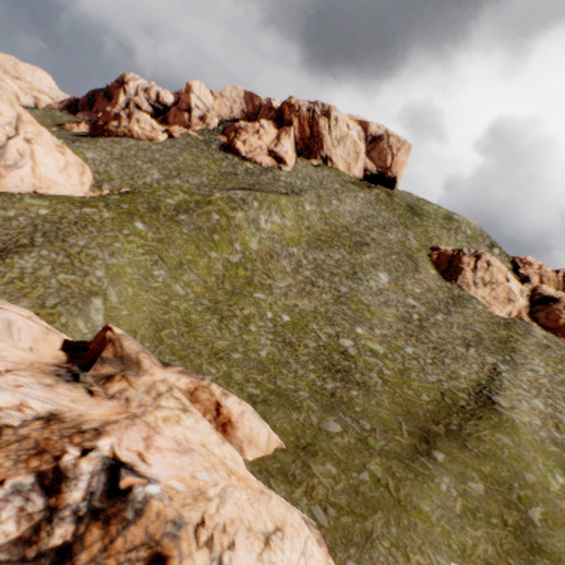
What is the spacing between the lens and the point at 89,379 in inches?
870

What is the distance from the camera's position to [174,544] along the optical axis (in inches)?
421

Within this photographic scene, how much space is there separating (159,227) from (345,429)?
25.0 metres

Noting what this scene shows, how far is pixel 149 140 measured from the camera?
78.4m

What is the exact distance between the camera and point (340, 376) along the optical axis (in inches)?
1374

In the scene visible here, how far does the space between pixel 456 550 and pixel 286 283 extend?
3029 centimetres

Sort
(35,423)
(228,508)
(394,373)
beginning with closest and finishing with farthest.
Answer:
1. (228,508)
2. (35,423)
3. (394,373)

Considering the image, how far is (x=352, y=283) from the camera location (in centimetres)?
5184

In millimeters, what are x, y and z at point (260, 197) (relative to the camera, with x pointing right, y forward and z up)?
(-2493, 57867, 9709)

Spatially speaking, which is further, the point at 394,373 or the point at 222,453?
the point at 394,373

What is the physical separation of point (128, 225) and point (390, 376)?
24.6 meters

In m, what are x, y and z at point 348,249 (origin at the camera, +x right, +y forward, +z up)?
(8.45, 60.84, 3.84)

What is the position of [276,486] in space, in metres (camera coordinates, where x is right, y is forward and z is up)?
(-0.25, 21.84, -9.71)

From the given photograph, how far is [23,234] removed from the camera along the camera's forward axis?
34237 millimetres

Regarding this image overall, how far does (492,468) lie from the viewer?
27332 mm

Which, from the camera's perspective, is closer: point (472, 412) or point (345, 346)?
point (472, 412)

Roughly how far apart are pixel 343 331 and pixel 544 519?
21.6 m

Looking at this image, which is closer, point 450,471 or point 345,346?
point 450,471

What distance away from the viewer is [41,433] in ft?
42.3

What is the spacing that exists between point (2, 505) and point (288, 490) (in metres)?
13.7

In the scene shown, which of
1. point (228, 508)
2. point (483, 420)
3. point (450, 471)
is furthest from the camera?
point (483, 420)

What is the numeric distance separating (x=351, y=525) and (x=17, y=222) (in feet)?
102

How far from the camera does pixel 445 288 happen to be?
2410 inches
